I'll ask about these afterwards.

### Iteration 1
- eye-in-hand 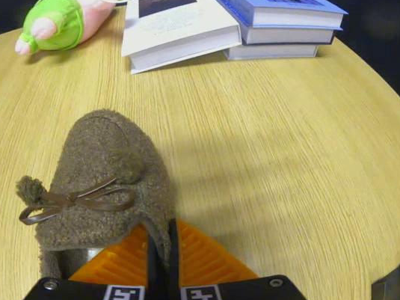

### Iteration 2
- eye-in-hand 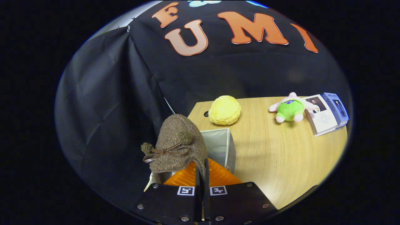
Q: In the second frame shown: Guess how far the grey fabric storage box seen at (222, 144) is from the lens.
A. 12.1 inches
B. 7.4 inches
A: A
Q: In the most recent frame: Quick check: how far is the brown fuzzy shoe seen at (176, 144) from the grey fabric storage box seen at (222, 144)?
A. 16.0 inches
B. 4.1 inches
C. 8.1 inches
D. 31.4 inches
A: C
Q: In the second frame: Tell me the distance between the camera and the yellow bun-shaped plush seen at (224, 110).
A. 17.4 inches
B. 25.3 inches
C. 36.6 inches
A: A
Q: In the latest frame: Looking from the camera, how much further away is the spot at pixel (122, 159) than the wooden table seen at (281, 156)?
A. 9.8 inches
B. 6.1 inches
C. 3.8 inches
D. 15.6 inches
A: A
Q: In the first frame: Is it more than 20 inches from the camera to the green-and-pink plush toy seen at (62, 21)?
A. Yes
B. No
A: B
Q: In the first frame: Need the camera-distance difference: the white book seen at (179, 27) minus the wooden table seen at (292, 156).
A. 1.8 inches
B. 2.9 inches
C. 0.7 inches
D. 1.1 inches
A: A
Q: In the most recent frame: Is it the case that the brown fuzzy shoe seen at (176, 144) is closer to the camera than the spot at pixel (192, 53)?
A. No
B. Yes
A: B
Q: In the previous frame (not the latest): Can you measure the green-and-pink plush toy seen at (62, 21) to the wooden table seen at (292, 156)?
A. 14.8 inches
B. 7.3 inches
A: A
